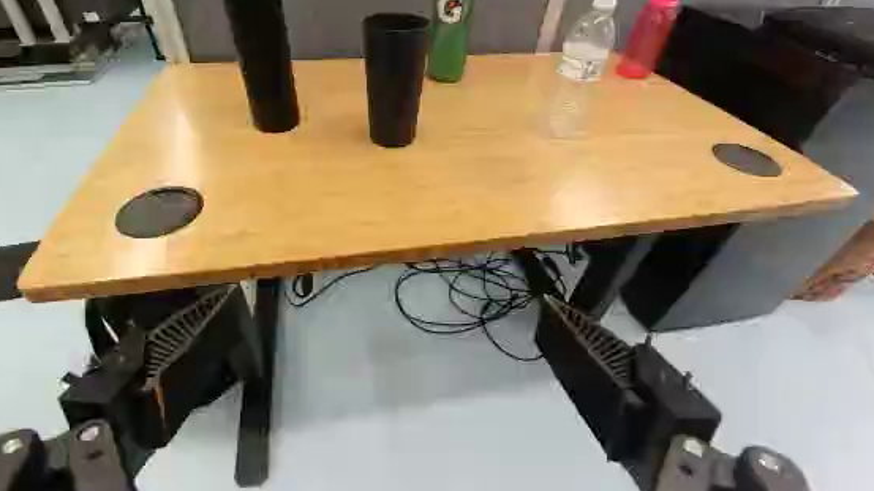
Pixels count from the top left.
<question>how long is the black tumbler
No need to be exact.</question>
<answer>That's around 182 mm.</answer>
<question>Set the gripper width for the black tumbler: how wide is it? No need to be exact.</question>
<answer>About 75 mm across.</answer>
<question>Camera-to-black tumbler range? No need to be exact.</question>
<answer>499 mm.</answer>
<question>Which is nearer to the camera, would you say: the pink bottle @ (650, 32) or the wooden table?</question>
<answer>The wooden table is nearer.</answer>
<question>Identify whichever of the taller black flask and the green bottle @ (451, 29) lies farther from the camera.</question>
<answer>It would be the green bottle.</answer>
